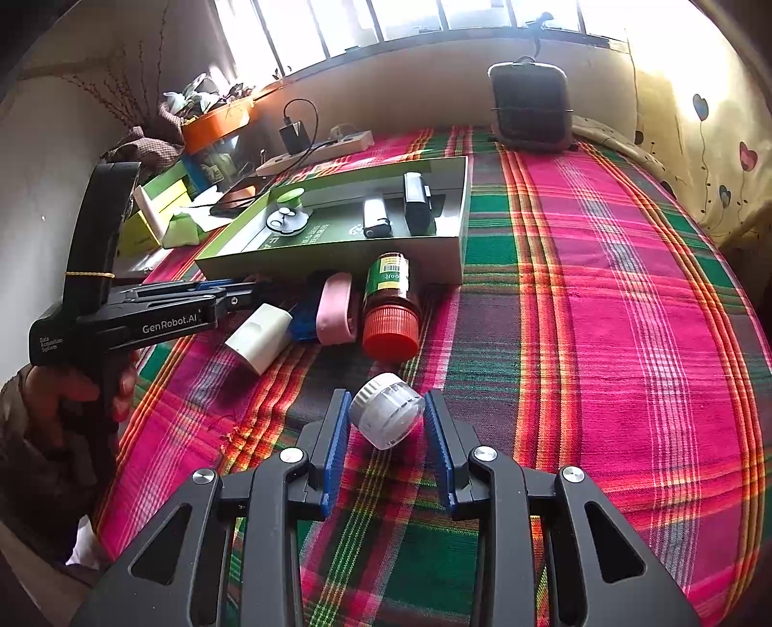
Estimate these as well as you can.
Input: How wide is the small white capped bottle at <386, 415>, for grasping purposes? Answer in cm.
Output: 2.5
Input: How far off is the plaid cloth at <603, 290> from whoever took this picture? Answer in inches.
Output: 5.8
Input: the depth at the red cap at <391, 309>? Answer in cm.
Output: 14.2
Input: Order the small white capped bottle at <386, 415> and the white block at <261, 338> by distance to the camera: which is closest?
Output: small white capped bottle
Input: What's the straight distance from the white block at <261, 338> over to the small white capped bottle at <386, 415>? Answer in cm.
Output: 9.9
